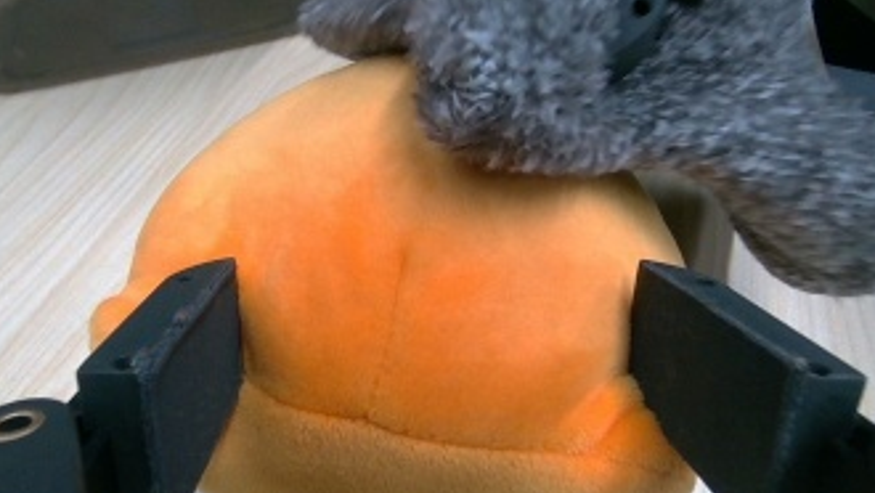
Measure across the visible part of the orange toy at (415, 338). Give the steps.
True size ≈ 9.7 cm
Edge pixels: (157, 205), (692, 482)
Size in pixels = √((692 - 157)² + (482 - 205)²) = 602 px
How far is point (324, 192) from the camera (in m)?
0.090
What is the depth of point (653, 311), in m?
0.087
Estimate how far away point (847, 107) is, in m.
0.112
